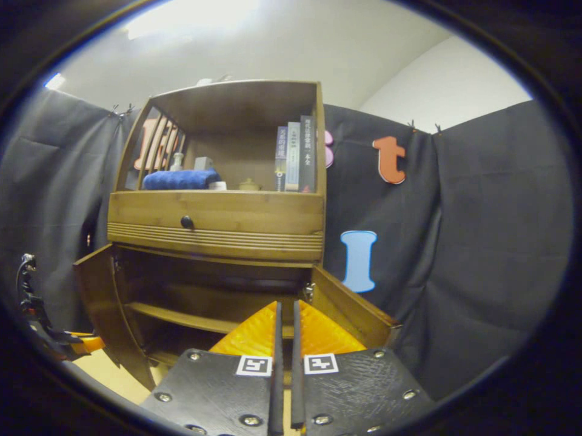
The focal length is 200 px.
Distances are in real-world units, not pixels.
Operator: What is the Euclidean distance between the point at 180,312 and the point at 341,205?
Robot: approximately 74.4 centimetres
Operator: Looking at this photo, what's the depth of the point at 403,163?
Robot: approximately 83.5 centimetres
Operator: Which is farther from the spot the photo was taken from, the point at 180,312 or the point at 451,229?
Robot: the point at 451,229
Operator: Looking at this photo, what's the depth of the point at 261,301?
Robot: approximately 60.5 centimetres
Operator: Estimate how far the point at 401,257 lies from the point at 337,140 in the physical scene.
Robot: approximately 68.7 centimetres
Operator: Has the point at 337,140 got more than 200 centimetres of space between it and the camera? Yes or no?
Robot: no
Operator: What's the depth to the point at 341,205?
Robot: approximately 80.7 centimetres
